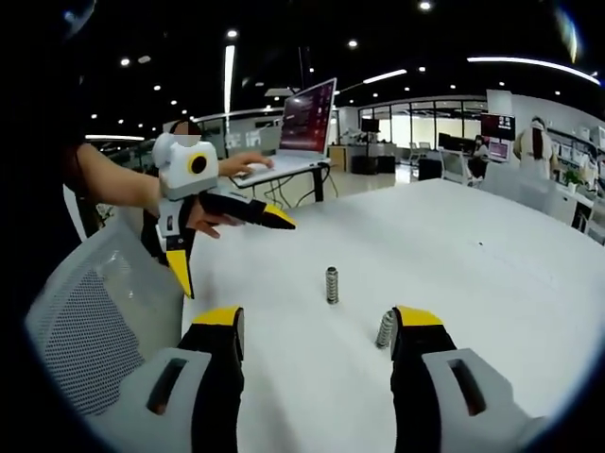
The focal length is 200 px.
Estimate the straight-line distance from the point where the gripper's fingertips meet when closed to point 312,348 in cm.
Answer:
10.9

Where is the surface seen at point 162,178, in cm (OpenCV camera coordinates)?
(-18.1, -5.5, 19.1)

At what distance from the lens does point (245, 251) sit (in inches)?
16.46

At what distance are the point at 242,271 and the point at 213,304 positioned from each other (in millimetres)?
94

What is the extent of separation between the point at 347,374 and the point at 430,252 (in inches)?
11.55

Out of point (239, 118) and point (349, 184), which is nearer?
point (349, 184)

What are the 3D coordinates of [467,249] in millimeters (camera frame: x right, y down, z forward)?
(340, 56, 335)

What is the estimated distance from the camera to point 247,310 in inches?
10.25

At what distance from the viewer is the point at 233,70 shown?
11.149ft

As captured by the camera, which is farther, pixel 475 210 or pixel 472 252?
pixel 475 210

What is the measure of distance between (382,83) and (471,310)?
20.499ft

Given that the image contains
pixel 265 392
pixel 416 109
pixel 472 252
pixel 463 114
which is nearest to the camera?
pixel 265 392

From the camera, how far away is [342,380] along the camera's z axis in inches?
6.07

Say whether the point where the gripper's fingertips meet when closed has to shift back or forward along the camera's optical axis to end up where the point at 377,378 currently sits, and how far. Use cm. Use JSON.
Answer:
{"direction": "forward", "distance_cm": 2.4}

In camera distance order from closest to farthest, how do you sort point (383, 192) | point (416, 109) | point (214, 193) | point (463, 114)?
point (214, 193) < point (383, 192) < point (463, 114) < point (416, 109)

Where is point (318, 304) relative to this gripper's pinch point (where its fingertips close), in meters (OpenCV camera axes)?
(0.006, 0.052, 0.140)

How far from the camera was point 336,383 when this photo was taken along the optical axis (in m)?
0.152

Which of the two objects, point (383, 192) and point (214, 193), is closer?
point (214, 193)

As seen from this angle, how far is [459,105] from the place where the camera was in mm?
3730

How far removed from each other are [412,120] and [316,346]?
644.9 cm

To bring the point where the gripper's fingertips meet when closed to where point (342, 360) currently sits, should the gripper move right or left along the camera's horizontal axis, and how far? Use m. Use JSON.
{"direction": "right", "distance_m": 0.030}

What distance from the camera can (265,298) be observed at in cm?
28.2

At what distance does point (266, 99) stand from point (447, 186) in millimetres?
5688

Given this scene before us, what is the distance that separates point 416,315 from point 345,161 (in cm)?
508.0

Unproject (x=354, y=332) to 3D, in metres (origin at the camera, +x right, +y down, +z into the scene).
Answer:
(0.053, 0.133, 0.213)

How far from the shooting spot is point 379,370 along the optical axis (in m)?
0.159

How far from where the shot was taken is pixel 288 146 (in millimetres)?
697
